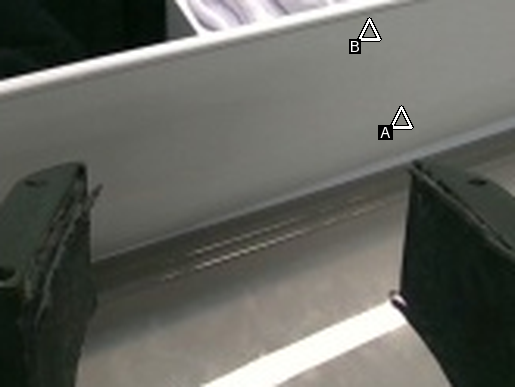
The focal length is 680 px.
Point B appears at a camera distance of 5.7 in.
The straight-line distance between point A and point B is 2.0 in.
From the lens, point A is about 7.5 in away.
